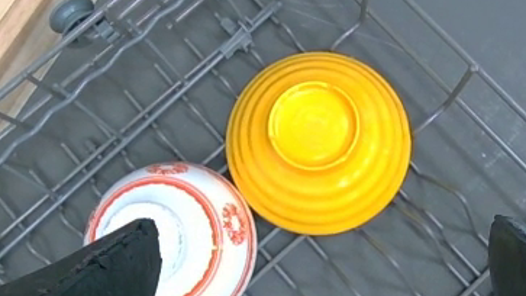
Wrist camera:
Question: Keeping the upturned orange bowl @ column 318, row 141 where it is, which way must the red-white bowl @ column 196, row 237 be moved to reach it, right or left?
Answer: right

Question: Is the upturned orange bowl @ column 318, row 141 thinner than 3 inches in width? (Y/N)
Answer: N

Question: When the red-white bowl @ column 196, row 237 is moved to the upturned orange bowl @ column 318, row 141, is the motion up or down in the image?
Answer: up

